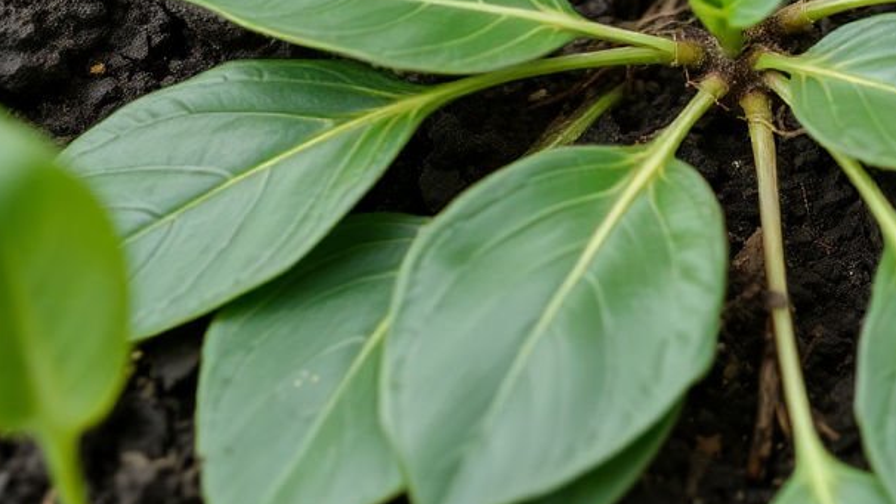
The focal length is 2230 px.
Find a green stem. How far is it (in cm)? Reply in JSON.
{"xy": [779, 285], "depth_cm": 21.0}
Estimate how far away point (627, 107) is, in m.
0.24
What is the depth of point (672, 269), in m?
0.20
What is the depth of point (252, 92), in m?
0.22
